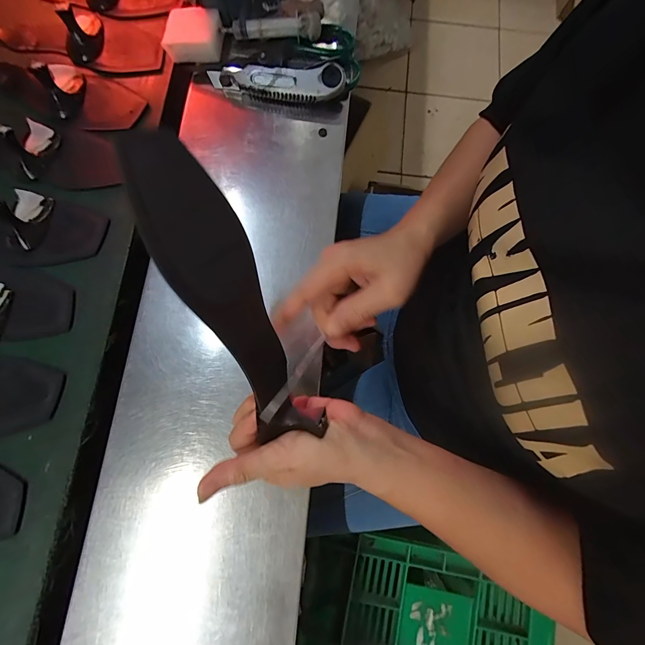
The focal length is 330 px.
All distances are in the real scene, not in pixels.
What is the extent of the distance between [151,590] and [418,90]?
6.088 feet

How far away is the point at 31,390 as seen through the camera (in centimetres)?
34.2

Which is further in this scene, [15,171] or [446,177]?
[15,171]

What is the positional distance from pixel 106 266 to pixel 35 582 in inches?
12.28

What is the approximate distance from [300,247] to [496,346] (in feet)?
0.731

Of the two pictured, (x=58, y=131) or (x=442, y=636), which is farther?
(x=442, y=636)

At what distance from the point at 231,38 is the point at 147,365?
41.7cm

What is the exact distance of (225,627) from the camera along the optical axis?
0.286m

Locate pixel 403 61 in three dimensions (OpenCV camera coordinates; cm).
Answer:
(37.2, -119.5, 152.7)

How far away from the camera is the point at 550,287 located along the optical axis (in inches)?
7.99

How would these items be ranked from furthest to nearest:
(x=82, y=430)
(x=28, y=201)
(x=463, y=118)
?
(x=463, y=118), (x=28, y=201), (x=82, y=430)

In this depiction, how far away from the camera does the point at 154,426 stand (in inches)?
12.66

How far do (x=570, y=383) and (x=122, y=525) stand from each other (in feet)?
1.219

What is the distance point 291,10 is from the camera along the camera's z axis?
41.3cm

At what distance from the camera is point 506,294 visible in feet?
0.747

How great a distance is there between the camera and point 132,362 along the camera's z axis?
33.7 centimetres

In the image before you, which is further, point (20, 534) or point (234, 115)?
point (234, 115)

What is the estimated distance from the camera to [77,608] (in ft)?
0.943

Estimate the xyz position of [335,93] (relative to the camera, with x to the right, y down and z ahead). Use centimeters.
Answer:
(1.6, -27.7, 40.3)

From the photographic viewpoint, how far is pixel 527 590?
24.4 centimetres

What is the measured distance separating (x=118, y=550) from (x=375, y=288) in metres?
0.324

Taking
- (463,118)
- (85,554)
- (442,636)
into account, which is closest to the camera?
(85,554)

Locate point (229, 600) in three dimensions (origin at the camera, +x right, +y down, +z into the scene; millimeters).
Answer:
(-81, 243, 291)
